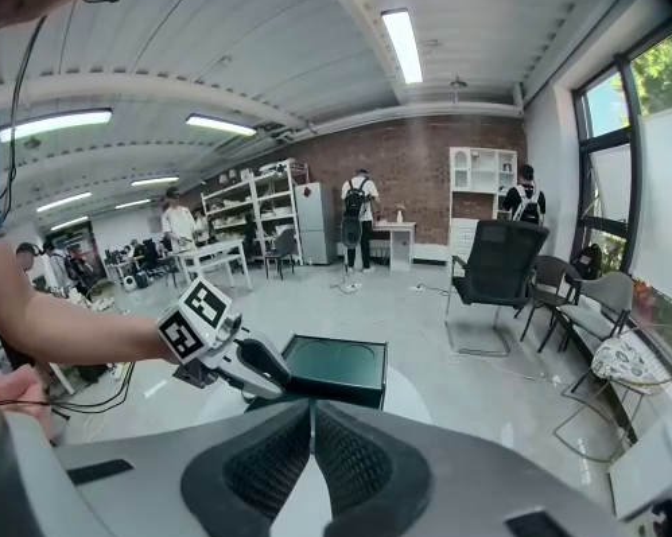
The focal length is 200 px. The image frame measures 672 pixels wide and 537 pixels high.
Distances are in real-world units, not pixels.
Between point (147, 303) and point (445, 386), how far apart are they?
17.372 feet

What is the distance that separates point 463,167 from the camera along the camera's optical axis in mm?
3299

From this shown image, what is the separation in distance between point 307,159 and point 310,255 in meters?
2.313

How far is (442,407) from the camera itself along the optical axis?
109.1 cm

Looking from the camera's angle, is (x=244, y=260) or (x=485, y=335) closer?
(x=485, y=335)

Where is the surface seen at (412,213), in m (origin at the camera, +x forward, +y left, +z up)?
(4.156, -1.581, 1.152)

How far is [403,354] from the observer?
5.402ft

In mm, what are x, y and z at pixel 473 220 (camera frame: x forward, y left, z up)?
(3610, -2615, 976)

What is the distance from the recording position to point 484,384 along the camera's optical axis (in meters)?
1.199

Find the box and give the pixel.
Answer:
[336,365]

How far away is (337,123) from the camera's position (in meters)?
3.760

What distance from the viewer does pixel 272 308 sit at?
8.930 feet

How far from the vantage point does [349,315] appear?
2394 millimetres

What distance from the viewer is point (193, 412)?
1088mm

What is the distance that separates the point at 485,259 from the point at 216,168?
23.055 ft

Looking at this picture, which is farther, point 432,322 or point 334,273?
point 334,273

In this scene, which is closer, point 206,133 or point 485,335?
point 485,335

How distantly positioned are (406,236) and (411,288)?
4.148 ft
